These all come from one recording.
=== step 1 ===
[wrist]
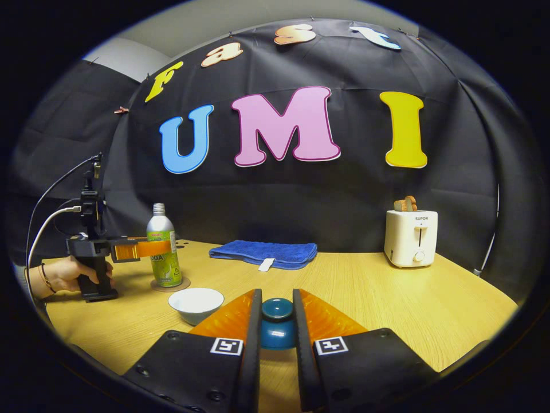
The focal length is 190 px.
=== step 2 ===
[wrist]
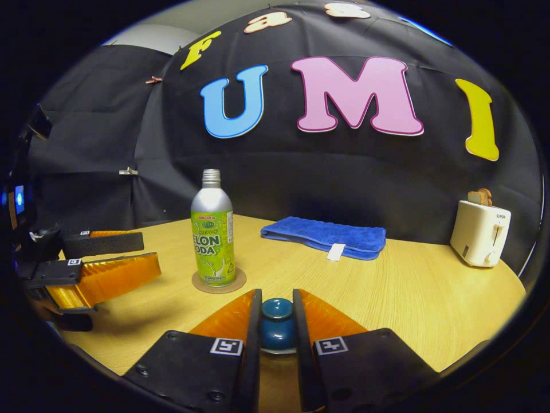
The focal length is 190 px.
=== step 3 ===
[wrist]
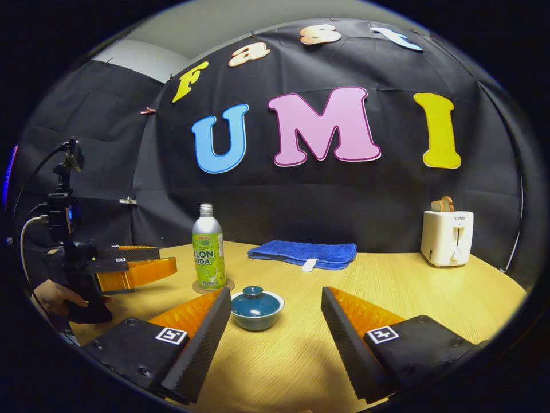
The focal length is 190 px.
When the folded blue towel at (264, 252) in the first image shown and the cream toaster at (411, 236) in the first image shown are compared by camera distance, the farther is the folded blue towel.
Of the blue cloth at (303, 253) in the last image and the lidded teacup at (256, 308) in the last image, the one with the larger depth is the blue cloth.
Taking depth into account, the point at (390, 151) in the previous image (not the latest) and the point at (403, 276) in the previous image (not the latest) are 369 millimetres apart.
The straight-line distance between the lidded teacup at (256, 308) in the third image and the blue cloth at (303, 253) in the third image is 409 millimetres.
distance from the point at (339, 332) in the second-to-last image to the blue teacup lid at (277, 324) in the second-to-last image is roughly 44 millimetres
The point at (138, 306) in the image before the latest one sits 171 millimetres from the camera.
